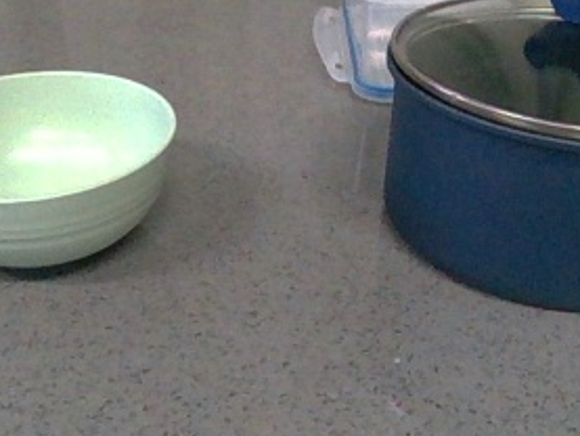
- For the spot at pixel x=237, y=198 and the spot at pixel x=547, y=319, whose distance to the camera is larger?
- The spot at pixel x=237, y=198.
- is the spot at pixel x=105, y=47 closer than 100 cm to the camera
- Yes.
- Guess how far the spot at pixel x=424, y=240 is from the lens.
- 39 cm.
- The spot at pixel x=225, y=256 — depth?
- 39 cm.
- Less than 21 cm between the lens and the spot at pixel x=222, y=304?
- No.
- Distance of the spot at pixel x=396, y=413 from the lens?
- 31 cm.
